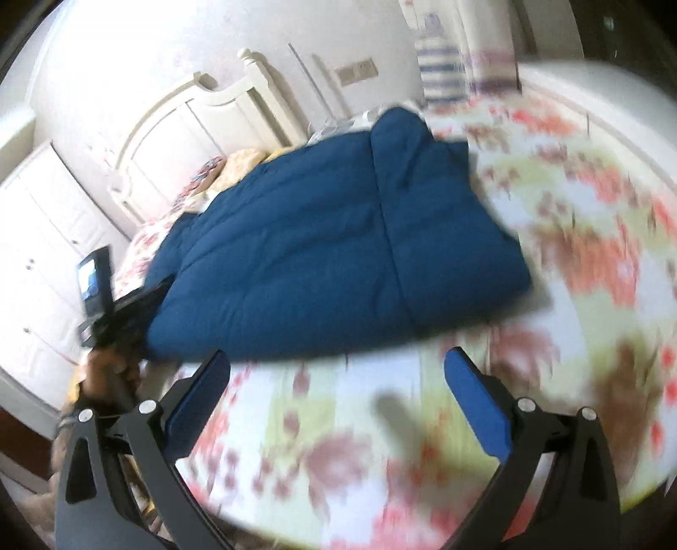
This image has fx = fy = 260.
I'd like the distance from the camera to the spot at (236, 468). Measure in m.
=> roughly 0.145 m
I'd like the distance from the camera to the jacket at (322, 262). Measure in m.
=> roughly 0.175 m
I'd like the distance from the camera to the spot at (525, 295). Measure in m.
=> roughly 0.140 m
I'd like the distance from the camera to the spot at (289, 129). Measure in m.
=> roughly 1.066 m
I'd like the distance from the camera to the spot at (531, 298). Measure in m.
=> roughly 0.137 m
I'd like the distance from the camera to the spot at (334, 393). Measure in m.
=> roughly 0.159 m
